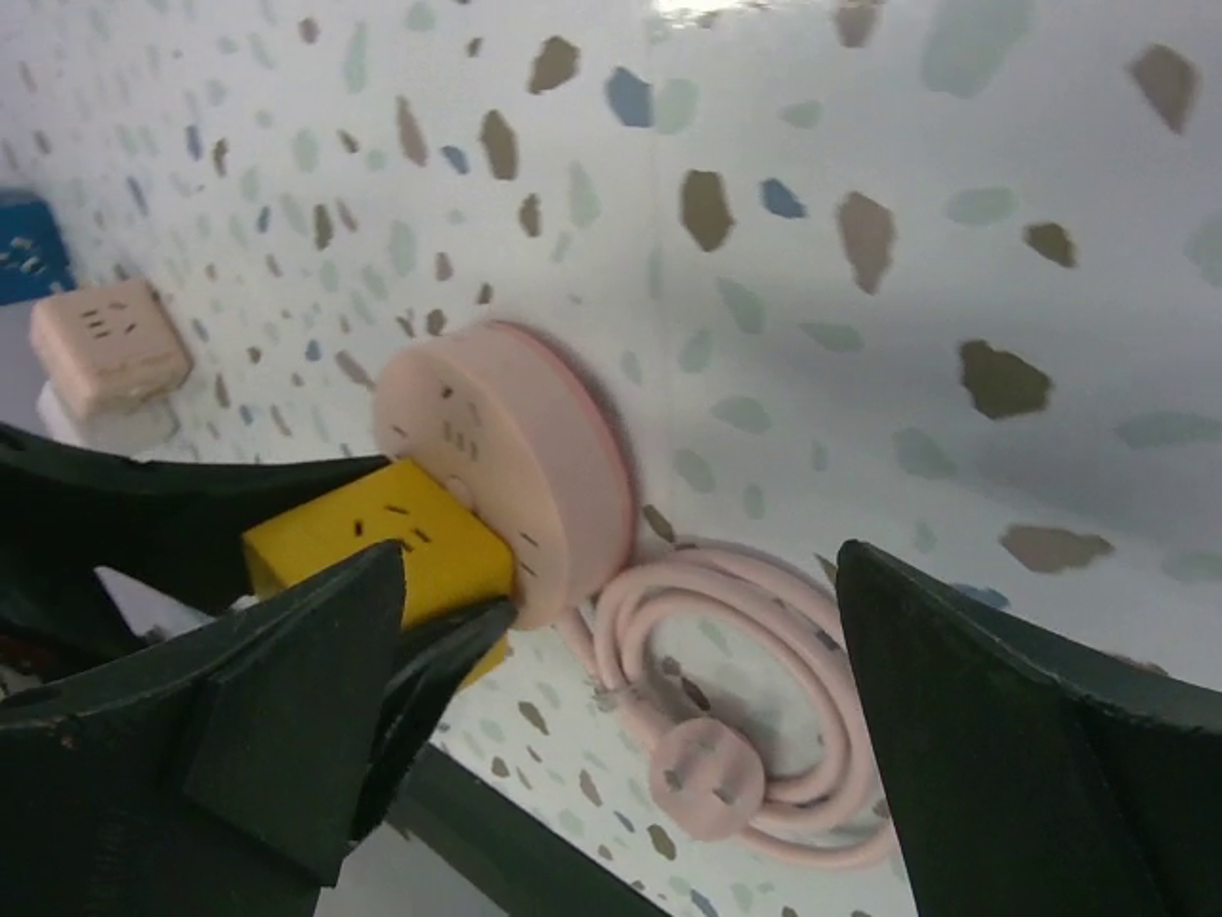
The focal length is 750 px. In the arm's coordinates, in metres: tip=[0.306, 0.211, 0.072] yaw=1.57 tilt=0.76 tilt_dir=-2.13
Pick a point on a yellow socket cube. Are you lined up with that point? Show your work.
Yellow socket cube: pixel (455, 562)
Spot straight below the gripper: (780, 444)
Offset right in the picture: about -0.076 m
Offset up in the picture: about -0.043 m
Picture right, in the arm's axes = (cos(yaw), sin(yaw)) = (cos(1.57), sin(1.57)) = (0.001, 1.000)
Picture up, in the arm's axes = (-sin(yaw), cos(yaw)) = (-1.000, 0.001)
Move = offset right * picture right + offset up * picture up = -0.076 * (0.001, 1.000) + (-0.043) * (-1.000, 0.001) = (0.043, -0.076) m
New position = tip + move = (0.306, 0.211) + (0.043, -0.076) = (0.349, 0.135) m
Distance to move = sqrt(0.043^2 + (-0.076)^2) = 0.087 m
Lined up (within 0.02 m)? 0.087 >= 0.02, so no
